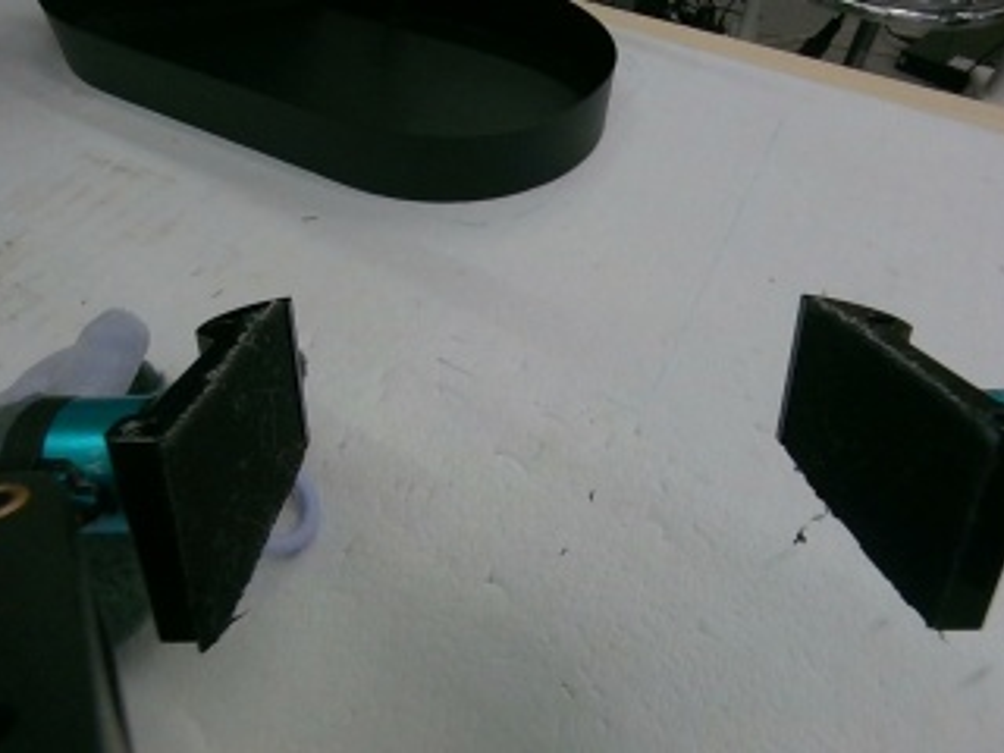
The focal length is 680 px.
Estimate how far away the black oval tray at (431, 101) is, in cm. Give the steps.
True size ≈ 21.1 cm
Edges: (136, 100), (607, 100)
Size in the image = 607 − 136 = 471 px
Depth = focal length × true size / size in the image = 680 × 21.1 / 471 = 30.5 cm
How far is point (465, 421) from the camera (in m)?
0.20
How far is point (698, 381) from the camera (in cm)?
21.5
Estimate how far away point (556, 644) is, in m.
0.16
